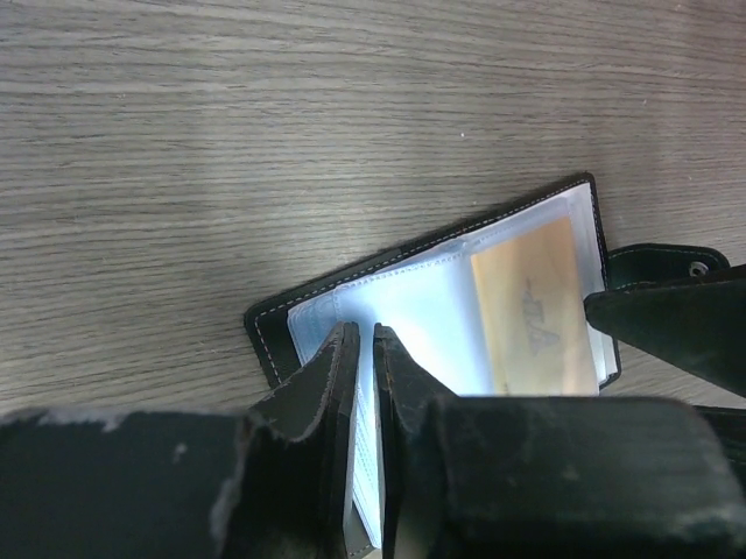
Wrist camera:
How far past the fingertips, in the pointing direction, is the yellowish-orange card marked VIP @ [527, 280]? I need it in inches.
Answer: 1.4 in
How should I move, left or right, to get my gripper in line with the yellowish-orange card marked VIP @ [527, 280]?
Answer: Right
